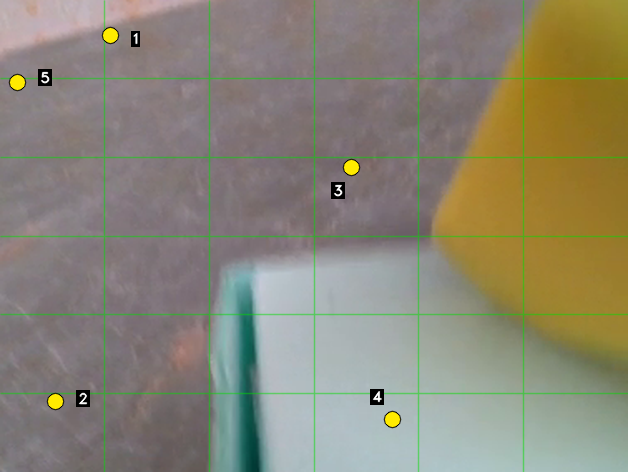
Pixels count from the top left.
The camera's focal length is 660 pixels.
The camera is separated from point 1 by 46.0 centimetres.
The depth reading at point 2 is 19.0 centimetres.
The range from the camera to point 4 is 6.2 centimetres.
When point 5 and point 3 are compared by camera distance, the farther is point 5.
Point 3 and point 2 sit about 16.3 centimetres from each other.
